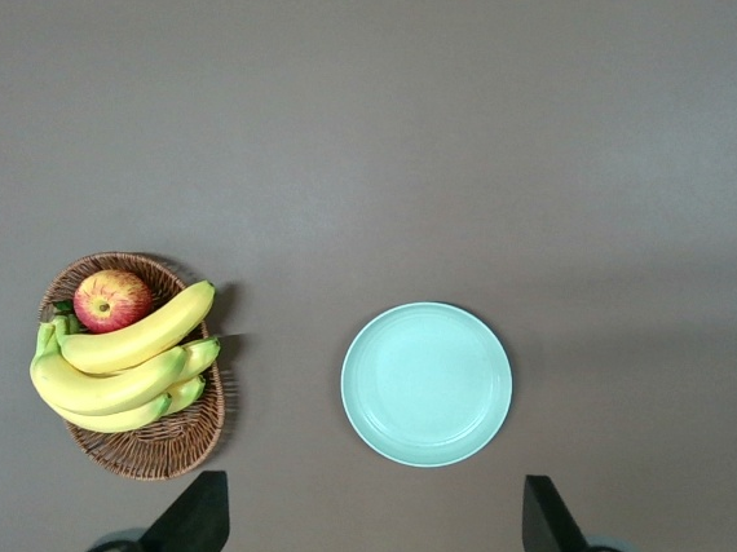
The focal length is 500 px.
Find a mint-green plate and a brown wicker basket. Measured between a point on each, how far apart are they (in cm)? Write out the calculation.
Mint-green plate: at (427, 385), depth: about 60.4 cm
Brown wicker basket: at (146, 451), depth: about 62.3 cm
Gap in the image plane: about 36.1 cm
Depth gap = 62.3 - 60.4 = 1.9 cm
Total distance = sqrt(gap in the image plane^2 + depth gap^2) = sqrt(36.1^2 + 1.9^2) = 36.1 cm
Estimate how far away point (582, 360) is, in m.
0.594
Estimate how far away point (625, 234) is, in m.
0.570
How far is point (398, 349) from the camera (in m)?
0.599
